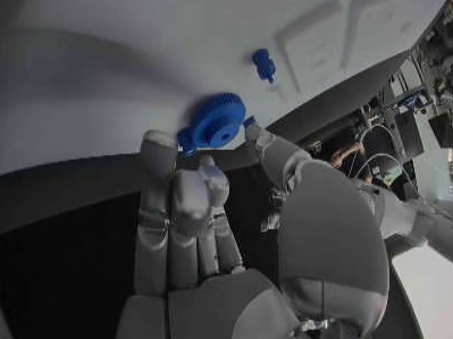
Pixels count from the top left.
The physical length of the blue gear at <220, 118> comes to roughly 7.5 centimeters.
